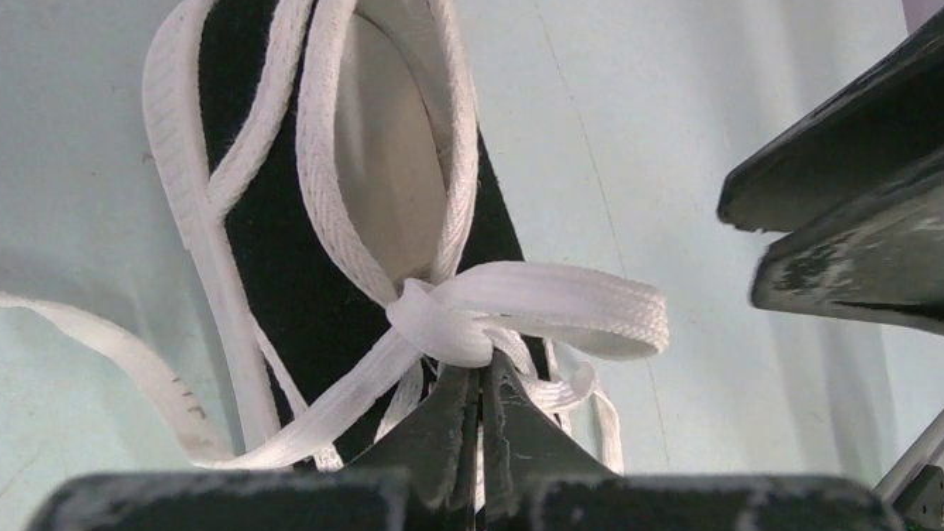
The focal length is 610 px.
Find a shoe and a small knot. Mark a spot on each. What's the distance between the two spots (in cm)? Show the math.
Shoe: at (373, 288), depth ~ 13.0 cm
Small knot: at (443, 332), depth ~ 11.7 cm
Gap across the image ~ 1.8 cm
Depth gap = 13.0 - 11.7 = 1.3 cm
Distance = sqrt(gap across the image**2 + depth gap**2) = sqrt(1.8**2 + 1.3**2) = 2.2 cm
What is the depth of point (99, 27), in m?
0.16
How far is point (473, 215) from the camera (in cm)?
16.0
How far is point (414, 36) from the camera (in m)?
0.14
